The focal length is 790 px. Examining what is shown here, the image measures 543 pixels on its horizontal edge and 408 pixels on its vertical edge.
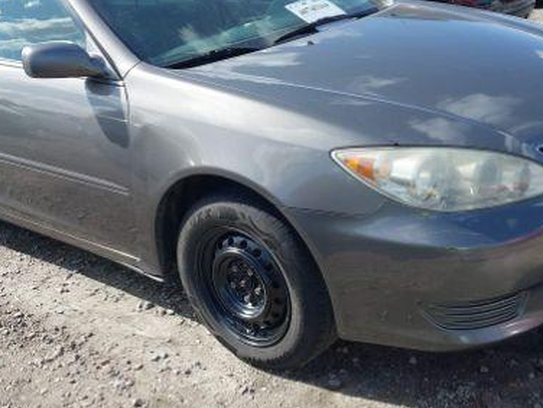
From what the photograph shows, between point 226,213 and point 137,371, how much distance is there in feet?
2.66

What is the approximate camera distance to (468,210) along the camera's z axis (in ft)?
7.90

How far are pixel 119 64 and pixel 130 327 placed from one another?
116 cm

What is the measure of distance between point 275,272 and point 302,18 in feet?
4.30

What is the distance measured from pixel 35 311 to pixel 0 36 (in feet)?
4.31

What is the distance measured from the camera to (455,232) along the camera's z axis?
7.83ft

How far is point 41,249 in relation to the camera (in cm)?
439

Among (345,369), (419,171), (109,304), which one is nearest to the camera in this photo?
(419,171)

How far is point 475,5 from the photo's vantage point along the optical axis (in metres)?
5.61

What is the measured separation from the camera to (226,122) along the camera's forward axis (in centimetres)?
274

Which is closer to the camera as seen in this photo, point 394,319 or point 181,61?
point 394,319

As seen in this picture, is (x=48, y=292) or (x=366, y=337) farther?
(x=48, y=292)

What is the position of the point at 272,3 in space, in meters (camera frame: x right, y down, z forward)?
(0.00, -0.92, 3.57)

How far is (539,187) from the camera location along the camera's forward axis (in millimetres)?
2477

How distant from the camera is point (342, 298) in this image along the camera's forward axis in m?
2.62

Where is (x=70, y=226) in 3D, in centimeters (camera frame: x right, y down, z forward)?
(-91, 10, 352)

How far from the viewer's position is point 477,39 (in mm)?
3270

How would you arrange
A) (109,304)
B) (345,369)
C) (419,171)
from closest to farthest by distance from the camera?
(419,171) → (345,369) → (109,304)

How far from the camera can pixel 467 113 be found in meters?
2.60

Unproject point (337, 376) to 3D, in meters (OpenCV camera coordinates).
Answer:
(0.24, 0.64, 2.96)

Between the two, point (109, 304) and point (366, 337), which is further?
point (109, 304)

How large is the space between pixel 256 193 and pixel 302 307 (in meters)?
0.42

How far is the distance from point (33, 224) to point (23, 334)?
557 millimetres
